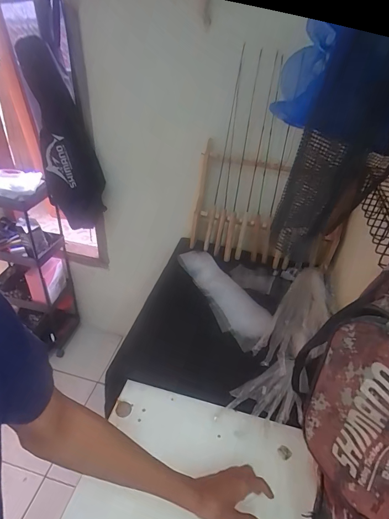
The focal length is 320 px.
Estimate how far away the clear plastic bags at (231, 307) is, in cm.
97.1
